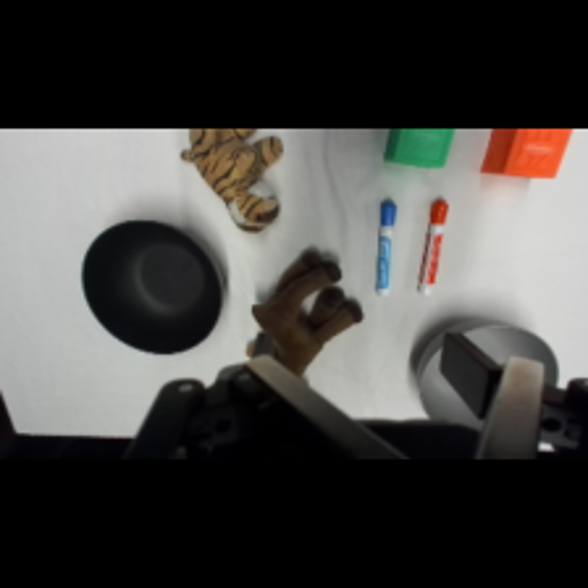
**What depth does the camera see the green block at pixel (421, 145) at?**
34.3 cm.

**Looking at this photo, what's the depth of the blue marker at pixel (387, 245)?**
41.6 cm.

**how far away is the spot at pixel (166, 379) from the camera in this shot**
51.8 cm.

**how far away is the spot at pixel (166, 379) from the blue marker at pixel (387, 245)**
40.1 cm.

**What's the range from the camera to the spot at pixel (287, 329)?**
42.5 cm.

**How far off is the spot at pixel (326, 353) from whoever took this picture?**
48.9 cm.

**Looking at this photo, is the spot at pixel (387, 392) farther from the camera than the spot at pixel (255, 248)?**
Yes.

